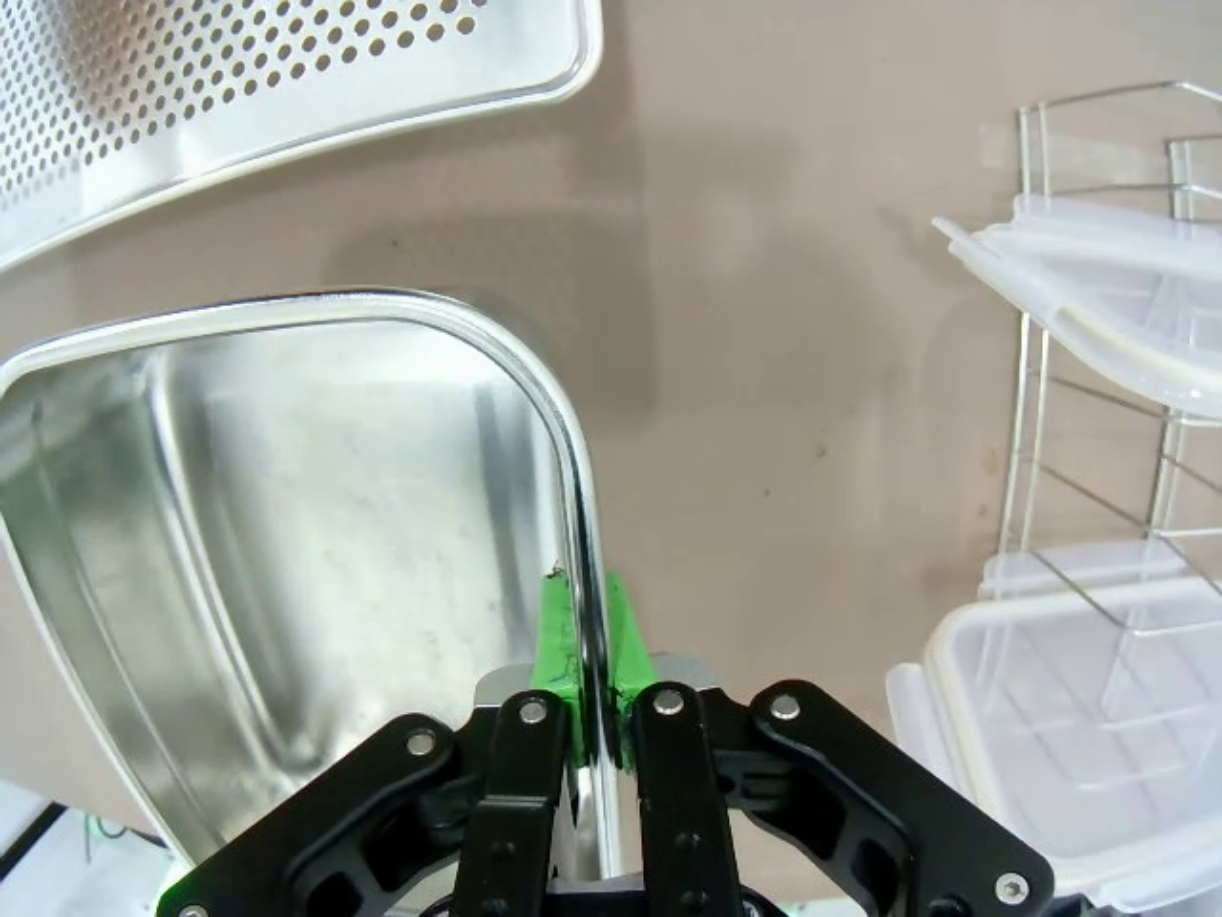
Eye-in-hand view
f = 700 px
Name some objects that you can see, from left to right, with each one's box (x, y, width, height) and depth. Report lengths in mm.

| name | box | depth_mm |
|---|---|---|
| perforated metal tray | [0, 0, 601, 269] | 246 |
| clear plastic lid | [888, 579, 334, 330] | 199 |
| clear plastic lid | [936, 197, 286, 219] | 242 |
| metal wire rack | [980, 82, 242, 745] | 270 |

